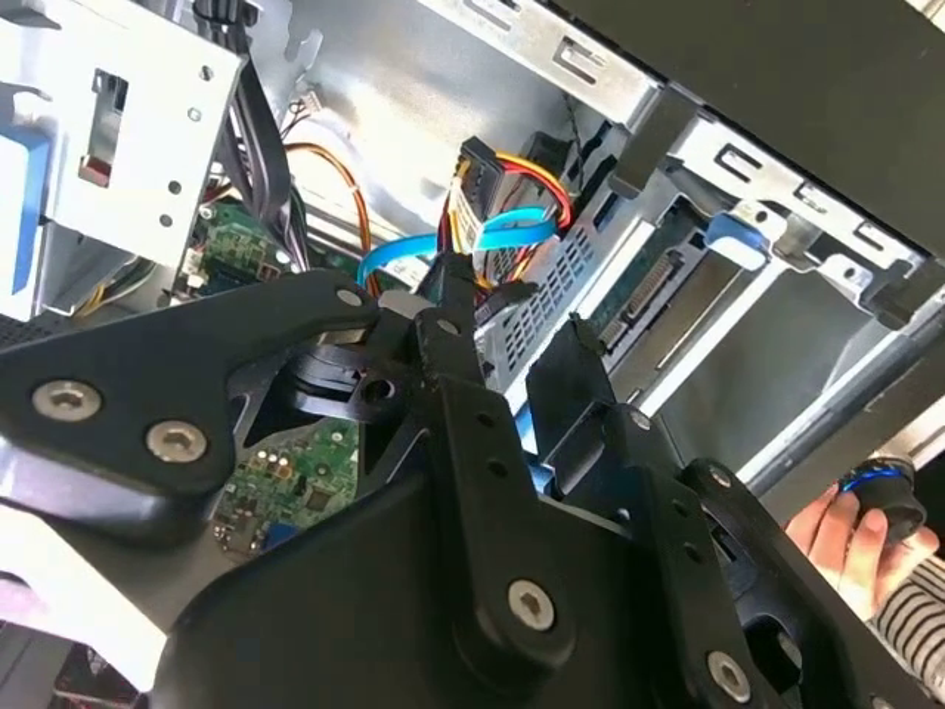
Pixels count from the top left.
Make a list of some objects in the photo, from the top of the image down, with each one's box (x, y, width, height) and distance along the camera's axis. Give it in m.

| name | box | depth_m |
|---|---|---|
| black cable bundle | [193, 0, 116, 270] | 0.179 |
| black cable connector | [461, 137, 44, 85] | 0.181 |
| red and yellow wire | [496, 152, 77, 77] | 0.196 |
| green circuit board | [195, 202, 210, 93] | 0.312 |
| blue cable | [357, 207, 200, 78] | 0.219 |
| green circuit board | [588, 207, 113, 128] | 0.173 |
| green circuit board | [214, 419, 145, 138] | 0.410 |

